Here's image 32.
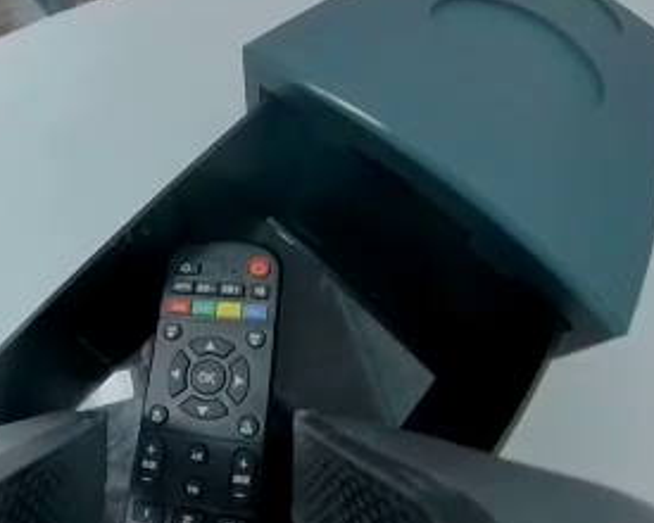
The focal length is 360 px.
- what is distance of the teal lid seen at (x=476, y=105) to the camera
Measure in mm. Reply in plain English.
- Roughly 119 millimeters from the viewpoint.
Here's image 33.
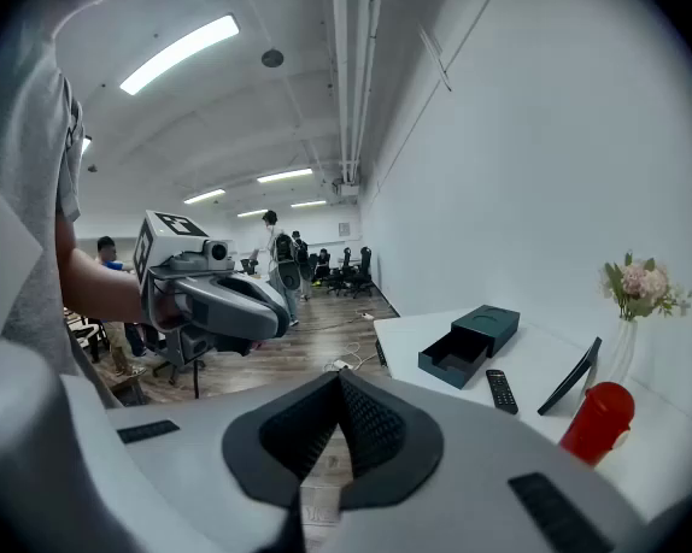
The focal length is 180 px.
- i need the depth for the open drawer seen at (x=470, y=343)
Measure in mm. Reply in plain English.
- Approximately 475 millimeters.
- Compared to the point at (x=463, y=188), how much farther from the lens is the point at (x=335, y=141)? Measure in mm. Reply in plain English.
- The gap is 2065 millimeters.
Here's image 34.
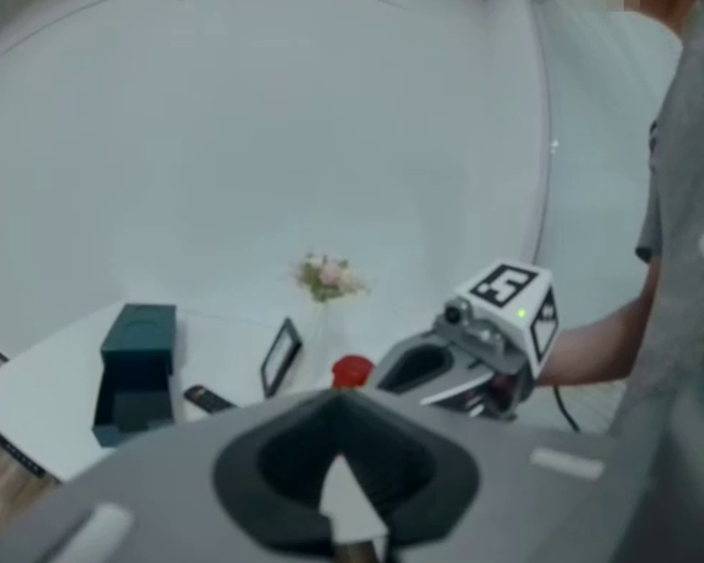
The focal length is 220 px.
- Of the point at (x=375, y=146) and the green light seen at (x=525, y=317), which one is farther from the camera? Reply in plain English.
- That would be the point at (x=375, y=146).
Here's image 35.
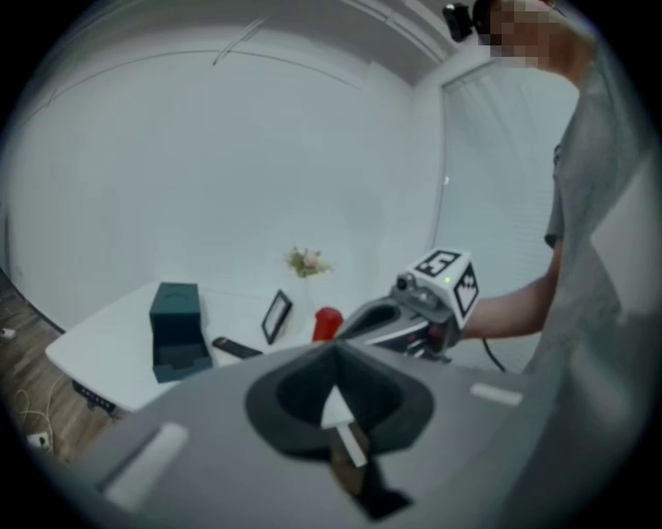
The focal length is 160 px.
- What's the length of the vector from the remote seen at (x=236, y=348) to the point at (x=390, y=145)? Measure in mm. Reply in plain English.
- I'd say 1051 millimeters.
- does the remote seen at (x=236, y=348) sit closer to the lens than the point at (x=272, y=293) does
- Yes.
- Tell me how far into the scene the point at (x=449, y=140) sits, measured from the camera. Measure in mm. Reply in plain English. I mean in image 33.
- The point at (x=449, y=140) sits about 944 millimeters away.
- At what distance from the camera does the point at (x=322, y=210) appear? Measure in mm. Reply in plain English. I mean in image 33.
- I'd estimate 5129 millimeters.
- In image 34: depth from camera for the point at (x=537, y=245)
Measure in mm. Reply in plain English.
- That's 530 millimeters.
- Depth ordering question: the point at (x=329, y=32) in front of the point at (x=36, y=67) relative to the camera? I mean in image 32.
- Yes.
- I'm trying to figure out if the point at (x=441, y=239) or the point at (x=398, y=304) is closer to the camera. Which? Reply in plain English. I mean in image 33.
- The point at (x=441, y=239) is closer.
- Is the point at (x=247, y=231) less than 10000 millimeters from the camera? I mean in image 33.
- Yes.
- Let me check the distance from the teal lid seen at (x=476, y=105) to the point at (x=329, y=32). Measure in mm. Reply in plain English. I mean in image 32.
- It comes to 58 millimeters.
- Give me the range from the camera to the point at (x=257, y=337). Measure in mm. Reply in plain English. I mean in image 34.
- It's about 622 millimeters away.
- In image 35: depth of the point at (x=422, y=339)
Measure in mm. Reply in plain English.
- About 151 millimeters from the camera.
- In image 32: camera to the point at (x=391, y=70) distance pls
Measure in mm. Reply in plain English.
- 121 millimeters, roughly.
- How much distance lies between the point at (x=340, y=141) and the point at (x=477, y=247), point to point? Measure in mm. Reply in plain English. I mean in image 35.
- approx 756 millimeters
